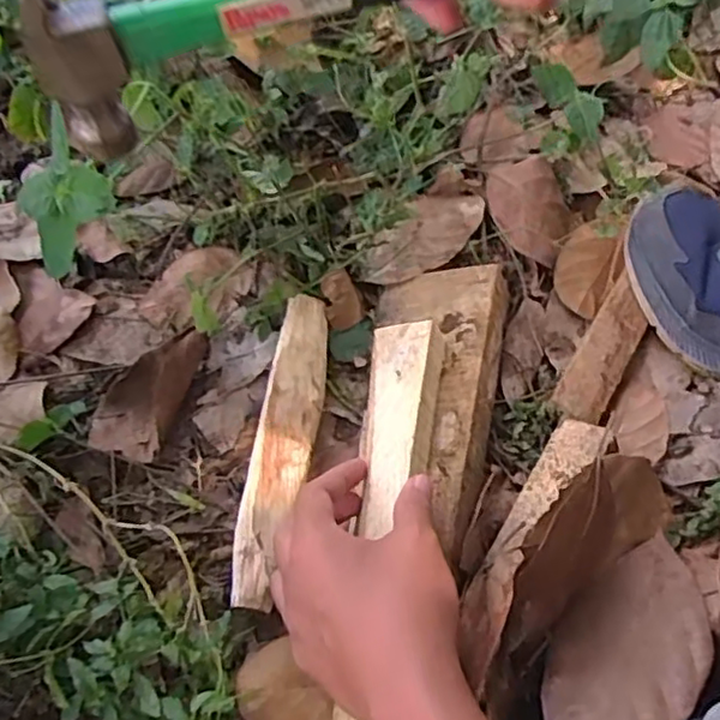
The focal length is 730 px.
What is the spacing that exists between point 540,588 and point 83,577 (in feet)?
0.86

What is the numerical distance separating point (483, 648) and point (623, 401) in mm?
224

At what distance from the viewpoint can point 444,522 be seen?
0.42m

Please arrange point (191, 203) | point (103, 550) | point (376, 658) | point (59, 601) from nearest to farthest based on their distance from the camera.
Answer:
point (376, 658), point (59, 601), point (103, 550), point (191, 203)

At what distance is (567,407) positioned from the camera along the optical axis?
478mm

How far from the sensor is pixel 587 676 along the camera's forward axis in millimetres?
367

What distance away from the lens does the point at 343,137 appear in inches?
24.60

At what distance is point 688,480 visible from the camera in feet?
1.52

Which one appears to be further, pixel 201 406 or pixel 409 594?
pixel 201 406

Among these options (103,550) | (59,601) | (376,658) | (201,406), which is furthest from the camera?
(201,406)

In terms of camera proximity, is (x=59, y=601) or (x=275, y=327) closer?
(x=59, y=601)

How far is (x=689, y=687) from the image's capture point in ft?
1.16

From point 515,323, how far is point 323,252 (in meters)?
0.15

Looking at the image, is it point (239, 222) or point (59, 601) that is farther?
point (239, 222)

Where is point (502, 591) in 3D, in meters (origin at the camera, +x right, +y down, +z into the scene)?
(0.070, 0.114, 0.359)

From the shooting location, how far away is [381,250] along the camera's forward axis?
547mm

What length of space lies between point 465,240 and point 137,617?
34.5 centimetres

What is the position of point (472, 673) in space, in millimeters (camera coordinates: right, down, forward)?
(52, 146, 337)

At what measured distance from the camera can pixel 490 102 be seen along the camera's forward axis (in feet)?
2.08

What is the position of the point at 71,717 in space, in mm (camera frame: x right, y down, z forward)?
(-141, 174, 354)

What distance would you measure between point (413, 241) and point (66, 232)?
256 millimetres

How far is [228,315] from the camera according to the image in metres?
0.53

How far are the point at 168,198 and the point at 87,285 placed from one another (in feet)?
0.35
